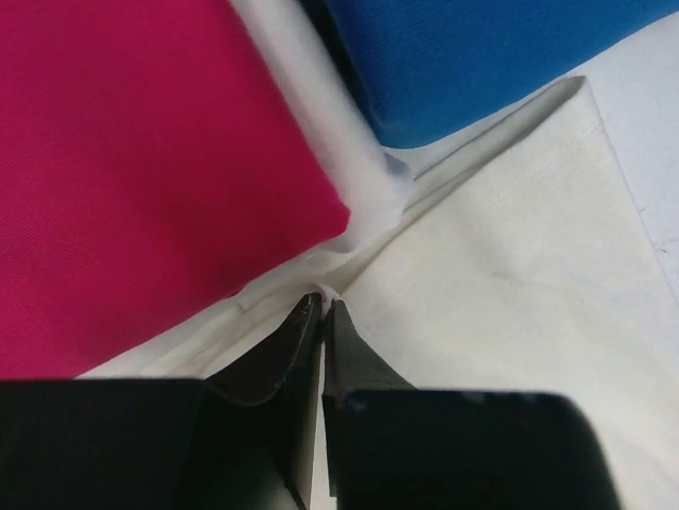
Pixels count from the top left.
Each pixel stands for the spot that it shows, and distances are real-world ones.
**Report the point-to-point distance between the spot at [477, 305] and the spot at [33, 371]. Roughly is fine.**
~16 centimeters

**Quick one: depth of the spot at [33, 371]? Roughly is fine.**
~11 centimeters

**Which is the more distant of the spot at [579, 385] and the spot at [545, 74]?**
the spot at [579, 385]

**Work out how far the spot at [227, 397] is from the spot at [545, 74]. Roughly is fine.**
~12 centimeters

**Depth to the spot at [477, 305], please. Roughly is fine.**
~19 centimeters

